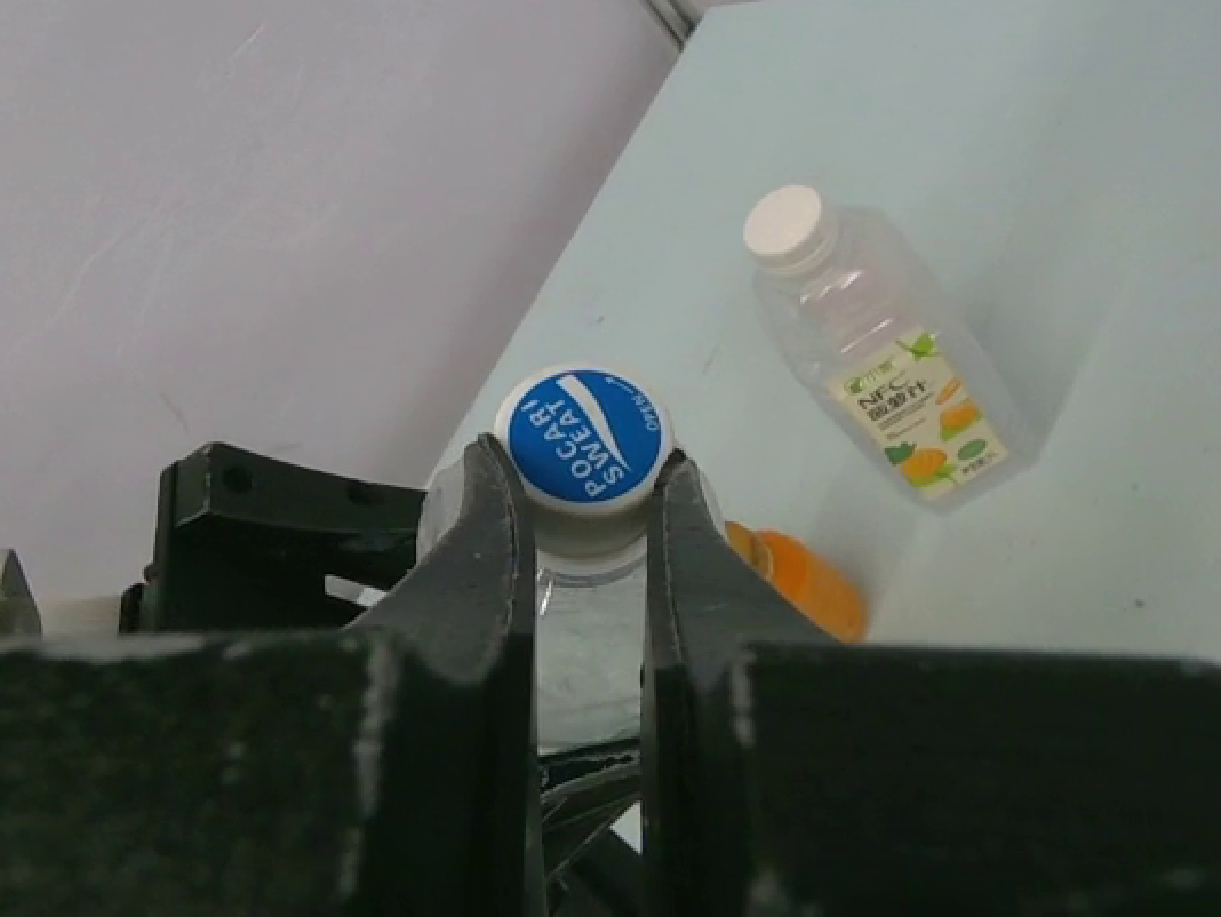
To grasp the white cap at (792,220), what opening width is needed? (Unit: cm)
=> about 3.7 centimeters
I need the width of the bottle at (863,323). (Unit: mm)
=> about 74 millimeters
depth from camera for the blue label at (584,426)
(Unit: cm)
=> about 13.6 centimeters
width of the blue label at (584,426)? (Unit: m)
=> about 0.023 meters
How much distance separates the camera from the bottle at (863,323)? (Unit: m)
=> about 0.401 meters
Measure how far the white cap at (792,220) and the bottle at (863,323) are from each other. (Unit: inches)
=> about 2.3 inches
